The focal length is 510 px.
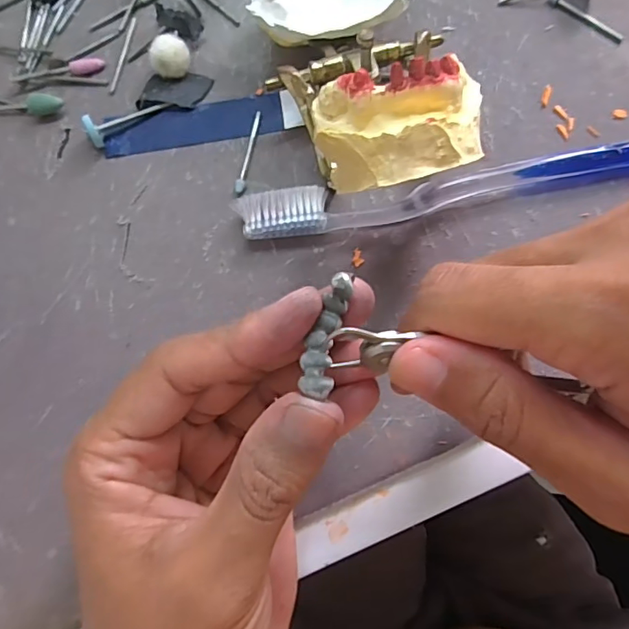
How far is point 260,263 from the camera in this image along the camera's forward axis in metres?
0.22

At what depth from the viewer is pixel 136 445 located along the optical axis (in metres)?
0.15

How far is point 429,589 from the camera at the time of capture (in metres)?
0.41

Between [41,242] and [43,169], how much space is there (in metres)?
0.04

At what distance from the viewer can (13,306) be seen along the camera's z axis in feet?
0.74

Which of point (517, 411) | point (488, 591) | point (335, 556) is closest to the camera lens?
point (517, 411)

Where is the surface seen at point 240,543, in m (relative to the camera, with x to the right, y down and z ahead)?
(-0.018, 0.055, 0.127)

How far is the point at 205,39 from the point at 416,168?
0.16 m

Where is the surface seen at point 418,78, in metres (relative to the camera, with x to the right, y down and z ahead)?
(0.031, -0.071, 0.148)

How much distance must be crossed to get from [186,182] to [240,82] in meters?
0.06

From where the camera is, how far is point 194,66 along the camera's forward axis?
0.25 m

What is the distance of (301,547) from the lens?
197mm

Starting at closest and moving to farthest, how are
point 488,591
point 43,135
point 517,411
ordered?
point 517,411 < point 43,135 < point 488,591

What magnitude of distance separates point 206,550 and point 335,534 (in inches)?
3.18

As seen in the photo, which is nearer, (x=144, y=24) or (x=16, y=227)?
(x=16, y=227)

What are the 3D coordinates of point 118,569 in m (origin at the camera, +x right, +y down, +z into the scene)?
(-0.051, 0.067, 0.140)

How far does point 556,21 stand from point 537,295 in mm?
210

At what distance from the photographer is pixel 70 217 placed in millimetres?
234

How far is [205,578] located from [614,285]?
113 mm

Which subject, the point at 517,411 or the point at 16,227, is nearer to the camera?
the point at 517,411

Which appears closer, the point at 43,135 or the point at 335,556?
the point at 335,556

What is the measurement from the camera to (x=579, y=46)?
23.7 cm

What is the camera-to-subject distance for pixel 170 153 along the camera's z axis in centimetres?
23.9
